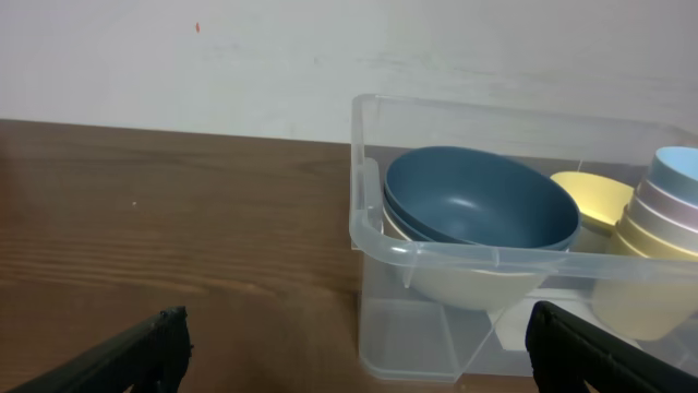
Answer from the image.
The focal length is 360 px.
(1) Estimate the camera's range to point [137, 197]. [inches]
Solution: 16.7 in
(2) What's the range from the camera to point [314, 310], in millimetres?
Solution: 306 mm
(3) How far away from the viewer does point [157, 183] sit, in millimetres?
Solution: 453 mm
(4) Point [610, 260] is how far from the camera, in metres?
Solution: 0.181 m
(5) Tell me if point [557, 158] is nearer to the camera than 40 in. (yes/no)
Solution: yes
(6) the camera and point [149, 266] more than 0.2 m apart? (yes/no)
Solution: yes
